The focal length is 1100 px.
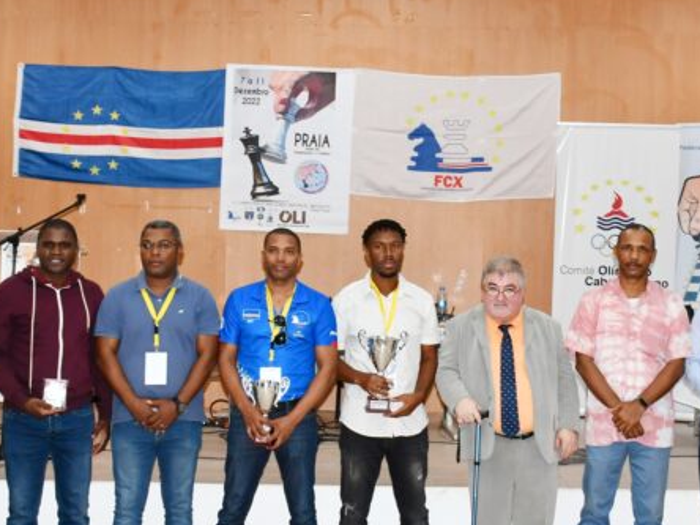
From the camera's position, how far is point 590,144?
7.90 meters

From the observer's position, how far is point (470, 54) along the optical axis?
27.6ft

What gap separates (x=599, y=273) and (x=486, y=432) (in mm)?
3967

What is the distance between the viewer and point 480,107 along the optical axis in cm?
828

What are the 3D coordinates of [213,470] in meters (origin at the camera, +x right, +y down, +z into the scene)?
(-0.72, 1.10, 5.86)

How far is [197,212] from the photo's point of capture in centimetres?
851

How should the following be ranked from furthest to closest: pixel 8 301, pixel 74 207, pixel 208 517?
pixel 74 207
pixel 208 517
pixel 8 301

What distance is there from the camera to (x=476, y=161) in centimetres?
830

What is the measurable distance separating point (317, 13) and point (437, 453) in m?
3.73

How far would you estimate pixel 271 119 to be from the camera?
27.5 feet

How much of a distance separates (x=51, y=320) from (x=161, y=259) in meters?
0.45

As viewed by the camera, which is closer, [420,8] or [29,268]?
[29,268]

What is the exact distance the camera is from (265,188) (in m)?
8.40

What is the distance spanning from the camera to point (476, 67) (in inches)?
331

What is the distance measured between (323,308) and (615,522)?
6.35 ft

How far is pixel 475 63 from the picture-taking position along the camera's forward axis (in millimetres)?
8413

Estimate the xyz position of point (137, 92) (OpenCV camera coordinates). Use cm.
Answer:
(-161, -129, 844)

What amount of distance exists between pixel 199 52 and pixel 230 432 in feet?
16.3

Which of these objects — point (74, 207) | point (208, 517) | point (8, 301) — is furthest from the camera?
point (74, 207)

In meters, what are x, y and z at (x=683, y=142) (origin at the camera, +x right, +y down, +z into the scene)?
(2.41, -0.87, 7.85)

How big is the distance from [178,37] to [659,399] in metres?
5.57

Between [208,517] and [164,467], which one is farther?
[208,517]
